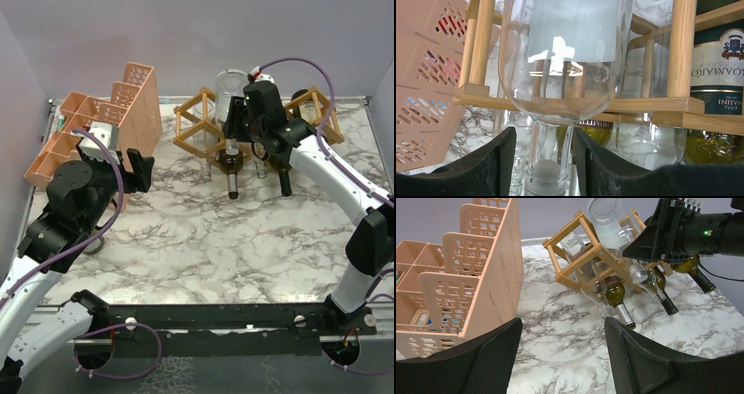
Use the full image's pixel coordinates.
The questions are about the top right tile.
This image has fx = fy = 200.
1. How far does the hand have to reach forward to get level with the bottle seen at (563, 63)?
2.1 cm ahead.
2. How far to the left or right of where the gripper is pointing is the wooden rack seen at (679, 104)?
Around 7.8 cm to the right.
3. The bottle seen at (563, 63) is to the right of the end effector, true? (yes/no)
yes
